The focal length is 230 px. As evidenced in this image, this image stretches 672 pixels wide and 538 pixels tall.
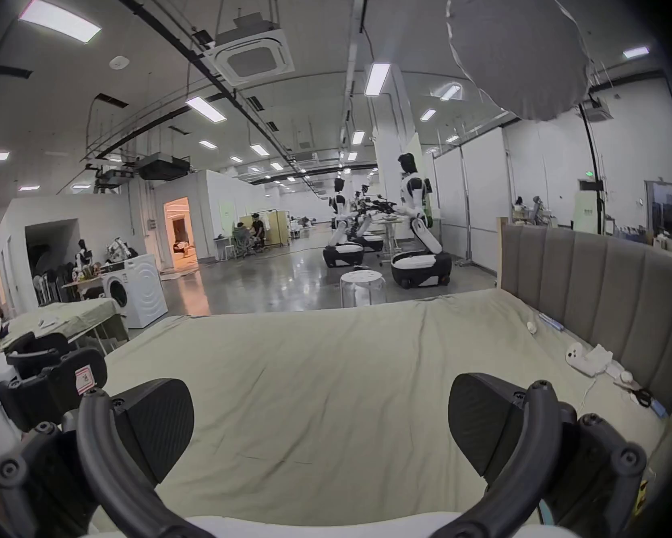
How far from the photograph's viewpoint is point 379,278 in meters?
1.638

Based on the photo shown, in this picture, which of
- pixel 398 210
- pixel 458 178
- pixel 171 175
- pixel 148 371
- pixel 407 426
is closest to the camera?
pixel 407 426

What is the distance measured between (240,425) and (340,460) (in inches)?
9.89

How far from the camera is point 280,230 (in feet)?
24.264

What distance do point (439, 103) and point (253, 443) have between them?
31.003 ft

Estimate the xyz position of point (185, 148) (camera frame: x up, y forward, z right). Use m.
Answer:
(4.379, 6.329, -5.337)

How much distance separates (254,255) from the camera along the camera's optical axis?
6.924 m

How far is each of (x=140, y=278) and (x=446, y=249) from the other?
4857 millimetres

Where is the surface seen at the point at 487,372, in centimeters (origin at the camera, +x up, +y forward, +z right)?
(-28.4, 50.9, 42.7)

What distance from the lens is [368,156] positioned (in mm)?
7603

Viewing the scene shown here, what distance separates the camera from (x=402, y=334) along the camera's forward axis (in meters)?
0.802

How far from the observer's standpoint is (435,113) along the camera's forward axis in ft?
22.550

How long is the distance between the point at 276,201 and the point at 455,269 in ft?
21.270

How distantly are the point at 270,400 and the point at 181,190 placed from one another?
8191 millimetres

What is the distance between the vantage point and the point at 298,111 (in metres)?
6.662

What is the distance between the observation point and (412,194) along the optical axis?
7.790 ft

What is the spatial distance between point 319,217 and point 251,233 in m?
2.364

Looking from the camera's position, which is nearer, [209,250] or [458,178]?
[458,178]

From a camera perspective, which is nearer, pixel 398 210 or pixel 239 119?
pixel 398 210

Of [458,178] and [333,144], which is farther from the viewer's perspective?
[333,144]

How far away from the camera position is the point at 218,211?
6882 mm

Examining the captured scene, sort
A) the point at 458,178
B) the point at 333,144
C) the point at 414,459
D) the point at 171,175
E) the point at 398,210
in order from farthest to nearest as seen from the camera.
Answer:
1. the point at 333,144
2. the point at 171,175
3. the point at 458,178
4. the point at 398,210
5. the point at 414,459

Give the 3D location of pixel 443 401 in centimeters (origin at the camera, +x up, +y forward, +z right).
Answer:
(-31.2, 45.3, 26.1)
